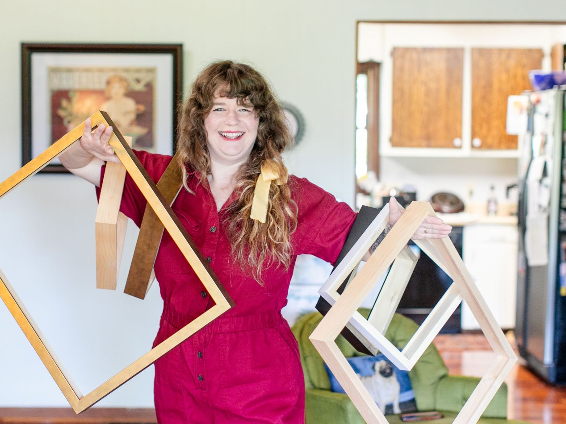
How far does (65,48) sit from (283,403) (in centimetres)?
211

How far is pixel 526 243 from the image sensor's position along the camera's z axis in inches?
162

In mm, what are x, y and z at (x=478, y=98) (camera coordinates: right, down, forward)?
(1490, -863, 5203)

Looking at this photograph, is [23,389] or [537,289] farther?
[537,289]

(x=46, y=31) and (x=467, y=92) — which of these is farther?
(x=467, y=92)

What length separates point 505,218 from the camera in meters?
4.96

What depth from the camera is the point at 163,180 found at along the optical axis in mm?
1620

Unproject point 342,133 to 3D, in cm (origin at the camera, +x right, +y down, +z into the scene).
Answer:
(27, -36, 314)

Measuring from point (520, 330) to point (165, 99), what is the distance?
106 inches

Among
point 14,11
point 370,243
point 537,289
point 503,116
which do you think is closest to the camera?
point 370,243

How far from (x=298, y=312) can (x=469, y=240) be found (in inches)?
87.9

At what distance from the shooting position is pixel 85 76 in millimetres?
3081

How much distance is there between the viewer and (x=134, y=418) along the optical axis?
10.6 feet

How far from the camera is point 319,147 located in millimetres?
3149

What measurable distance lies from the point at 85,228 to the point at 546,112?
8.63ft

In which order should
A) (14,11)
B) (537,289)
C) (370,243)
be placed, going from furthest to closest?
(537,289) → (14,11) → (370,243)

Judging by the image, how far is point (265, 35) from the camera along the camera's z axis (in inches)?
122

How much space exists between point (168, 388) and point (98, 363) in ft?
5.66

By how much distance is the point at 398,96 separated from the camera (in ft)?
17.3

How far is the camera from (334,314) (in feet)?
4.48

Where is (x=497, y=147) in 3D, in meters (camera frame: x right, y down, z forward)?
(1.65, -0.50, 5.26)

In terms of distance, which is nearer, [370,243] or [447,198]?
[370,243]

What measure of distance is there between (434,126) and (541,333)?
1.92 metres
